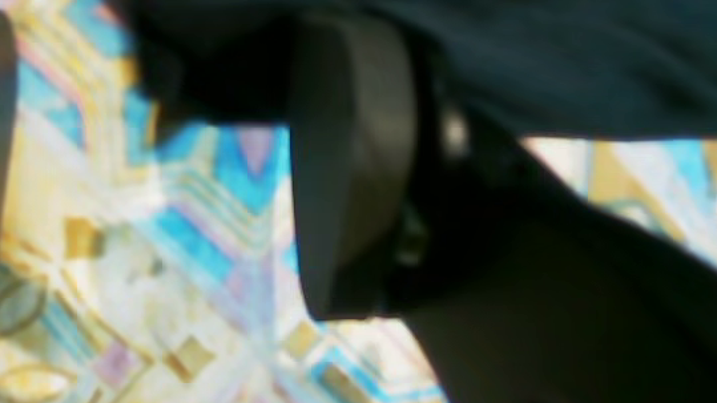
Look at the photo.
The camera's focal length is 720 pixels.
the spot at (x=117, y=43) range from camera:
11.5 cm
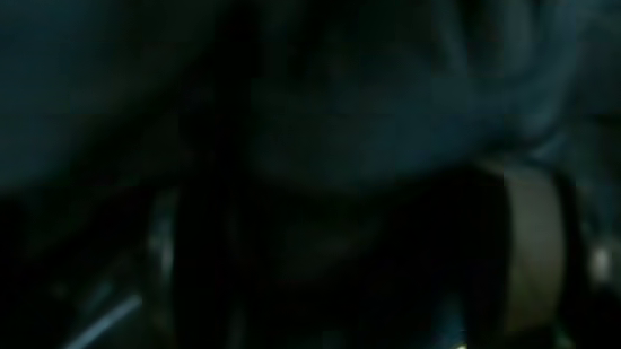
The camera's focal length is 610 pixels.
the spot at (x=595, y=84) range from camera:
18.1 cm
